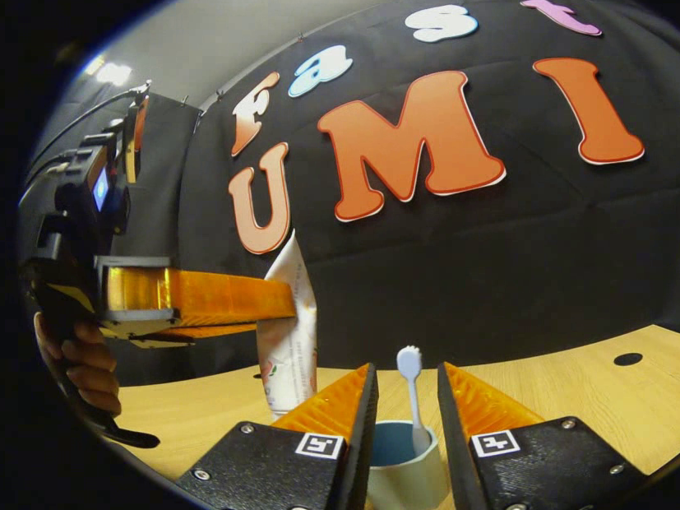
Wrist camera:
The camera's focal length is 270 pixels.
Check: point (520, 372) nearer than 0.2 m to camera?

Nope.

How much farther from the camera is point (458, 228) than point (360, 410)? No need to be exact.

It's 0.35 m deeper.

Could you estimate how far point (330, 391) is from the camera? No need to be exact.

That's 0.12 m.

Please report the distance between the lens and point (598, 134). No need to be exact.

About 0.25 m from the camera.

